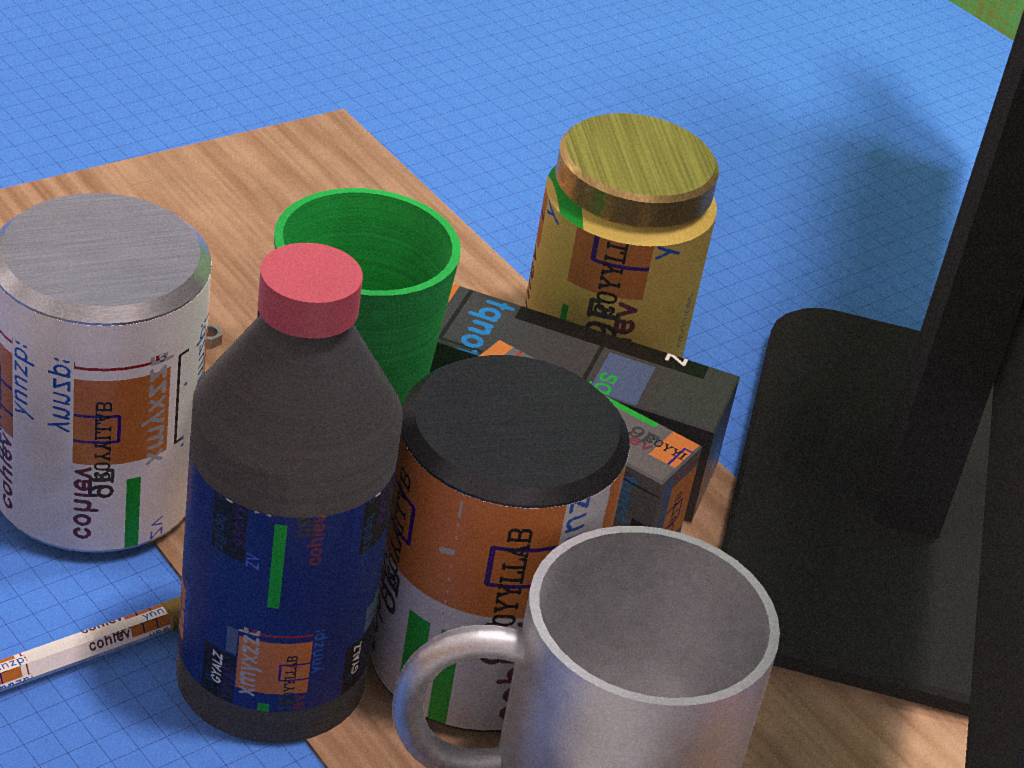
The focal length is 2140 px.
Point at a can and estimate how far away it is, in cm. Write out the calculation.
Position in the image: (99, 369)
Edge pixels: (105, 193), (105, 551)
Size in the image = 551 - 193 = 358 px
True size ~ 12.6 cm
Depth = focal length * true size / size in the image = 2140 * 12.6 / 358 = 75.3 cm
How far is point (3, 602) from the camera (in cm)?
74.1
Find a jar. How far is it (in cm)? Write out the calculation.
Position in the image: (626, 229)
Edge pixels: (599, 330), (650, 116)
Size in the image = sqrt((650 - 599)**2 + (330 - 116)**2) = 220 px
True size ~ 8.8 cm
Depth = focal length * true size / size in the image = 2140 * 8.8 / 220 = 85.6 cm
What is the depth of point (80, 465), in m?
0.733
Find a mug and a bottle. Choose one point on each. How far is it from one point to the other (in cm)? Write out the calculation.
Mug: pixel (626, 637), depth ~ 70.0 cm
Bottle: pixel (287, 508), depth ~ 64.2 cm
Gap across the image ~ 11.4 cm
Depth gap = 70.0 - 64.2 = 5.8 cm
Total distance = sqrt(gap across the image**2 + depth gap**2) = sqrt(11.4**2 + 5.8**2) = 12.8 cm
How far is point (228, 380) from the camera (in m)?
0.640
